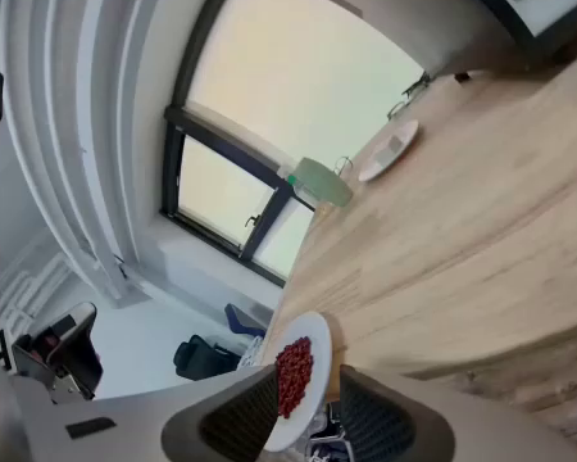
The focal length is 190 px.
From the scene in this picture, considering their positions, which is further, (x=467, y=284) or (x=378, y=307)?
(x=378, y=307)

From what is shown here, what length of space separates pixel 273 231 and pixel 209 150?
69.4 centimetres

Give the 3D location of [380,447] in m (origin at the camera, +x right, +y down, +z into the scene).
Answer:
(0.038, 0.091, 0.045)

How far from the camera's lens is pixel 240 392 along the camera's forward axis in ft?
0.210

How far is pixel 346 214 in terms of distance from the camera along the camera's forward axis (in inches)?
13.62

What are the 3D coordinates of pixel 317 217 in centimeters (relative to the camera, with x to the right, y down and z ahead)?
(8.5, -4.1, 57.5)

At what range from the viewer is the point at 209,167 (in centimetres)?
128.3

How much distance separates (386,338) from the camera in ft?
0.344

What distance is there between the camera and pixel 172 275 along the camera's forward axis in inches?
71.35

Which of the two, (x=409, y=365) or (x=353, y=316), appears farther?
(x=353, y=316)

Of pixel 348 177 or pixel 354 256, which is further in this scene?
pixel 348 177

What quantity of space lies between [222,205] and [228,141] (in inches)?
20.85

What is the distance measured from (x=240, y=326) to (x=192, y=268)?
648mm

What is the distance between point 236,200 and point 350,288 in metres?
1.323

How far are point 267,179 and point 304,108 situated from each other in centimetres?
42.6

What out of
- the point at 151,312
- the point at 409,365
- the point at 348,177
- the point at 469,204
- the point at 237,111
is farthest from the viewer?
the point at 151,312

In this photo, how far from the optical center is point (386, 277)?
14.5 centimetres

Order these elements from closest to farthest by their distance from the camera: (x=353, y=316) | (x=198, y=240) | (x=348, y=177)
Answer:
(x=353, y=316) → (x=348, y=177) → (x=198, y=240)

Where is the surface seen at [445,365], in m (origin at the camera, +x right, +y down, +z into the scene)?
(0.075, 0.061, 0.060)

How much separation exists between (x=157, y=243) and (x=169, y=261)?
211 mm

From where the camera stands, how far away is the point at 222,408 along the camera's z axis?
0.052m

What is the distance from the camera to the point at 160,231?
1.566 m

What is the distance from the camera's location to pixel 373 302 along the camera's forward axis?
14.0 cm
